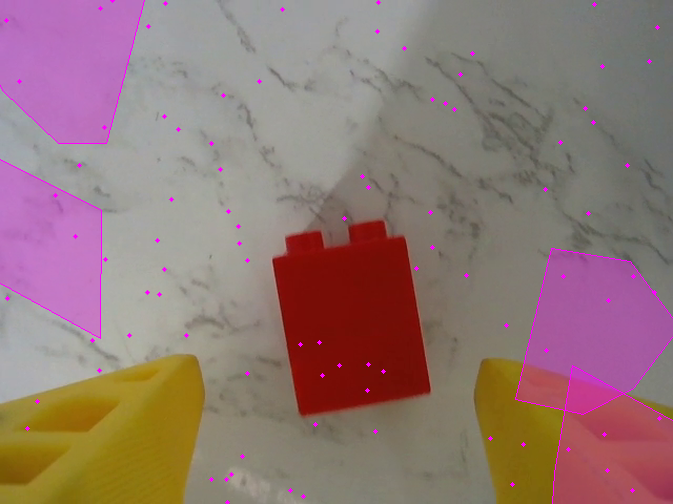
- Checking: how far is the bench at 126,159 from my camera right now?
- 11.0 cm
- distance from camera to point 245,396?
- 11.1 cm
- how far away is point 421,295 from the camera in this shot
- 11.2 cm
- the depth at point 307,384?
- 9.5 cm
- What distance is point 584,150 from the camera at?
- 11.2 cm
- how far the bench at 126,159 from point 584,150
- 12.4 cm
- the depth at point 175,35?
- 11.0 cm
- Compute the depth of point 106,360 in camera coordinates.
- 11.0 cm
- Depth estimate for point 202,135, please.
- 11.0 cm
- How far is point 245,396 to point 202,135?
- 7.1 cm
